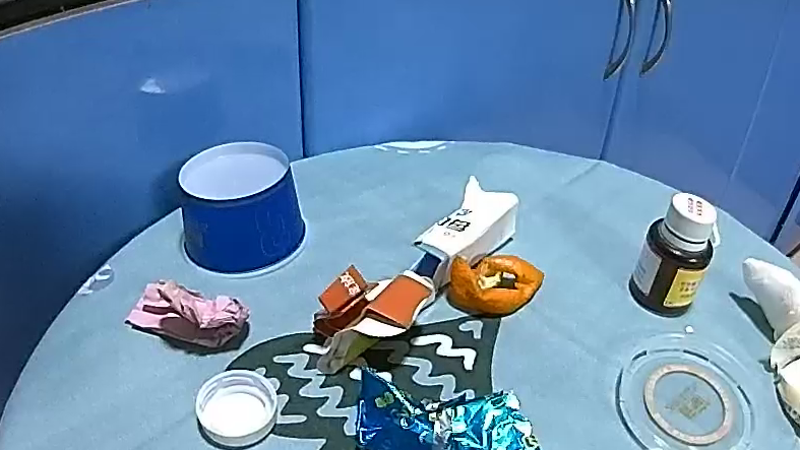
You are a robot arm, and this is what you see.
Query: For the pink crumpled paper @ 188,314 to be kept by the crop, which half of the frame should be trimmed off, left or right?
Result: right
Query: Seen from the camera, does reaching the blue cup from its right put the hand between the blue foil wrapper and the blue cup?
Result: yes
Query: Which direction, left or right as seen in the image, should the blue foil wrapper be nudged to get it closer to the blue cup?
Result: left
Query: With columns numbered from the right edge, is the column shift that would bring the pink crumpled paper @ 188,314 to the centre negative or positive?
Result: negative
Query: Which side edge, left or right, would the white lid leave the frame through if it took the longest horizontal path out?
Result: right
